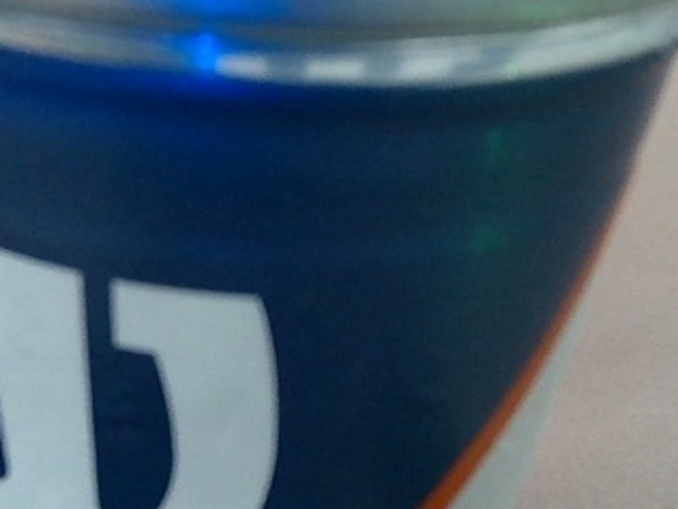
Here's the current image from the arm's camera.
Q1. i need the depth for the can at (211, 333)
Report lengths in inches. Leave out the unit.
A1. 3

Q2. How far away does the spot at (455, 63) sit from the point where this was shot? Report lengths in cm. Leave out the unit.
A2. 6

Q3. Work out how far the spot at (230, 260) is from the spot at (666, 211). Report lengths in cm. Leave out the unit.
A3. 46

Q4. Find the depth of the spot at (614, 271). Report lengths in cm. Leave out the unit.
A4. 43

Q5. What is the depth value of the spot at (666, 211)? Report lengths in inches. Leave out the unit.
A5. 19

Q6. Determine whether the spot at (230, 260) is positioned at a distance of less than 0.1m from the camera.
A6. yes

